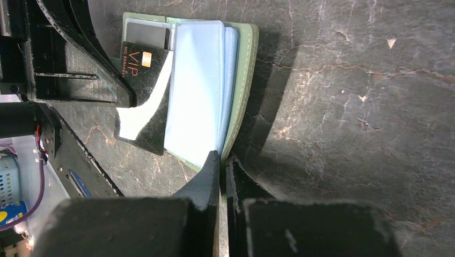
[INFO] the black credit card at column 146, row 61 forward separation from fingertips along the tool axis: 7.4 cm
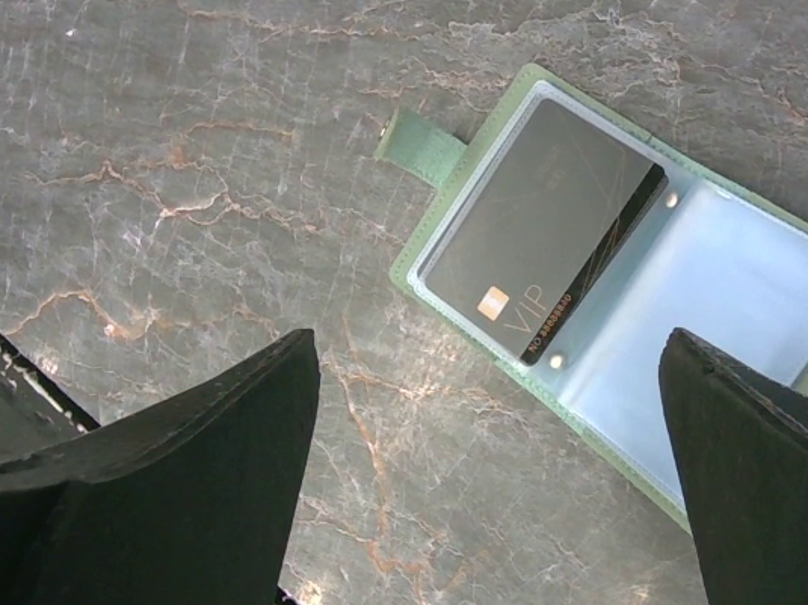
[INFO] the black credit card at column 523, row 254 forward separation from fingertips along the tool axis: 7.5 cm
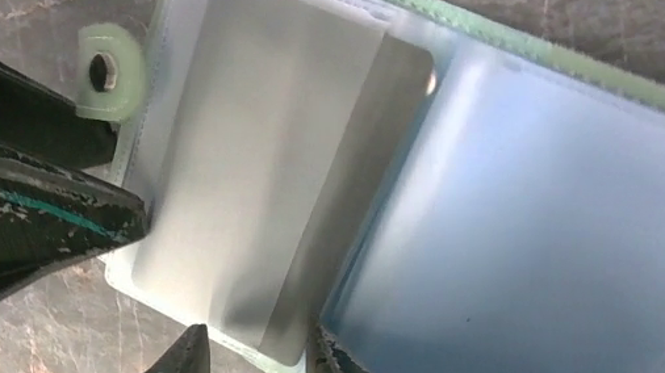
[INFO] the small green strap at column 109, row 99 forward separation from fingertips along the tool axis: 4.7 cm
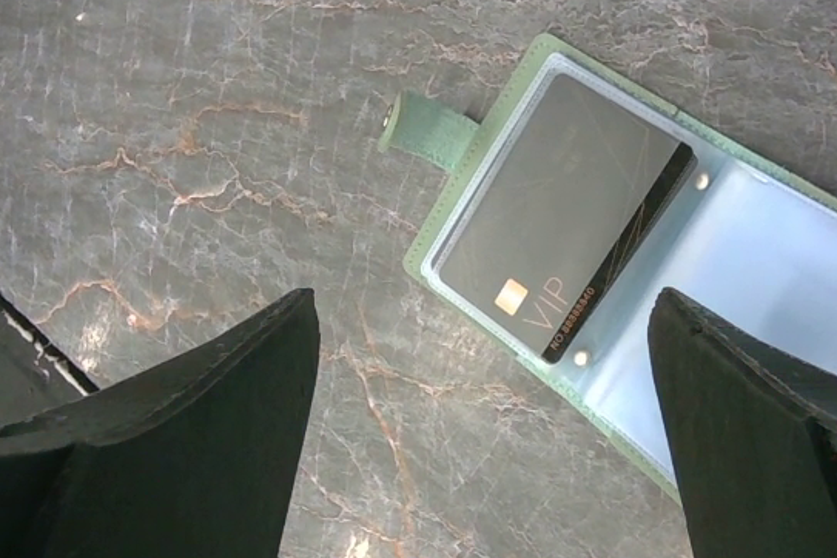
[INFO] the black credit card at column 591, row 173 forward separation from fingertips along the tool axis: 7.2 cm
